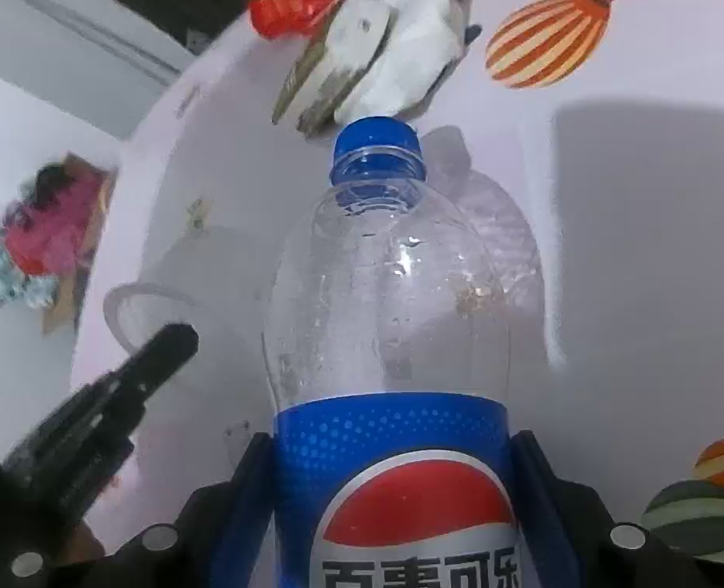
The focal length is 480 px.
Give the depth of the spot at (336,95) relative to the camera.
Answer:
about 20.3 cm
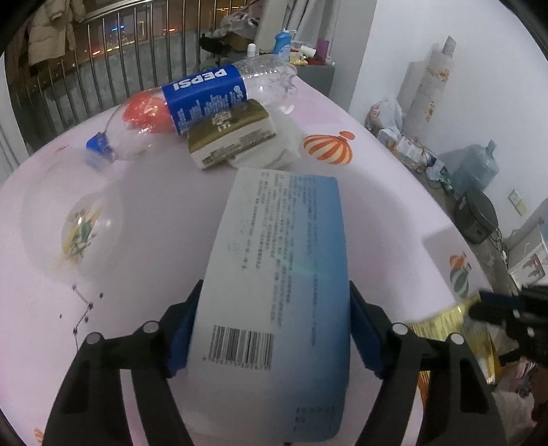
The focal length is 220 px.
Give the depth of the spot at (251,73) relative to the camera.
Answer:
about 18.2 cm
